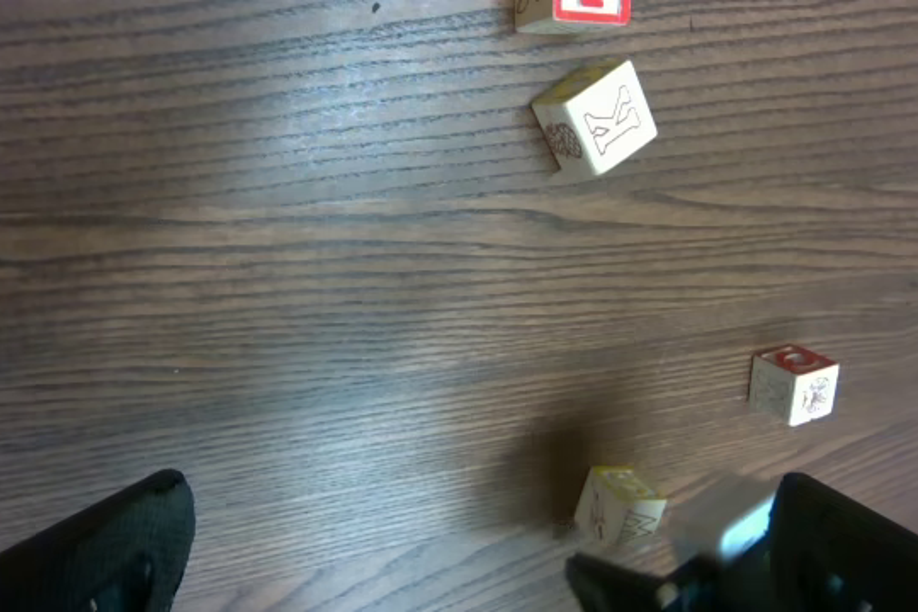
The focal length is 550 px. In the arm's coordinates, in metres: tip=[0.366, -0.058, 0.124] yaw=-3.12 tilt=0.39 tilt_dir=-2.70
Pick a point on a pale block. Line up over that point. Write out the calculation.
Pale block: pixel (619, 507)
Where the gripper would land: (350, 297)
Error right in the picture ≈ 0.122 m
Error up in the picture ≈ -0.113 m
Picture right, in the arm's axes = (cos(yaw), sin(yaw)) = (cos(-3.12), sin(-3.12)) = (-1.000, -0.022)
Picture up, in the arm's axes = (-sin(yaw), cos(yaw)) = (0.022, -1.000)
Move = error right × picture right + error up × picture up = 0.122 × (-1.000, -0.022) + (-0.113) × (0.022, -1.000) = (-0.124, 0.110) m
Goal = tip + move = (0.366, -0.058) + (-0.124, 0.110) = (0.242, 0.052) m
Length of the move = √((-0.124)² + 0.110²) = 0.166 m
Lined up already (within 0.02 m)? 0.166 ≥ 0.02, so no
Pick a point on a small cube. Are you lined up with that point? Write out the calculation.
Small cube: pixel (794, 374)
Where the gripper would land: (350, 297)
Error right in the picture ≈ 0.218 m
Error up in the picture ≈ -0.054 m
Picture right, in the arm's axes = (cos(yaw), sin(yaw)) = (cos(-3.12), sin(-3.12)) = (-1.000, -0.022)
Picture up, in the arm's axes = (-sin(yaw), cos(yaw)) = (0.022, -1.000)
Move = error right × picture right + error up × picture up = 0.218 × (-1.000, -0.022) + (-0.054) × (0.022, -1.000) = (-0.219, 0.049) m
Goal = tip + move = (0.366, -0.058) + (-0.219, 0.049) = (0.147, -0.009) m
Length of the move = √((-0.219)² + 0.049²) = 0.224 m
Lined up (within 0.02 m)? 0.224 ≥ 0.02, so no
